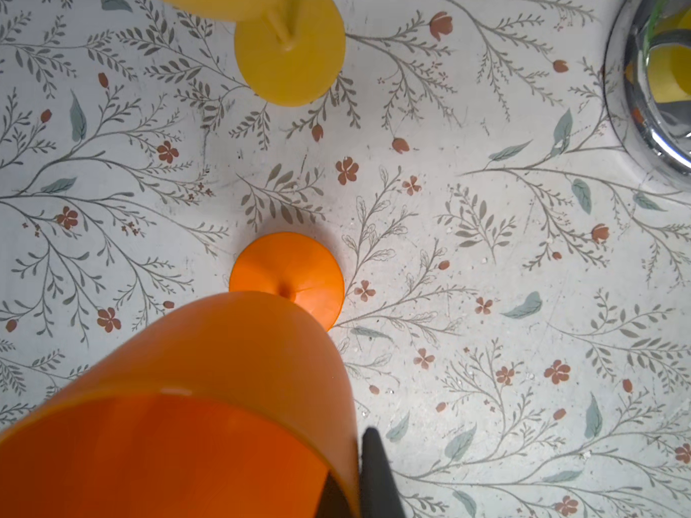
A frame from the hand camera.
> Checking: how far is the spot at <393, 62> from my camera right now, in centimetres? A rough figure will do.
22 cm
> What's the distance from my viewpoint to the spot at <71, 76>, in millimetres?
245 mm
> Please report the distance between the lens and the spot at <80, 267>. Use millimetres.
260 mm
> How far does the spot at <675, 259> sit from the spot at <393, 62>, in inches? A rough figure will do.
9 in
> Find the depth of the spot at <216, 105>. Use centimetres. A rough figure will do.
24 cm
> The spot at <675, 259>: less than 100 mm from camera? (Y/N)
N
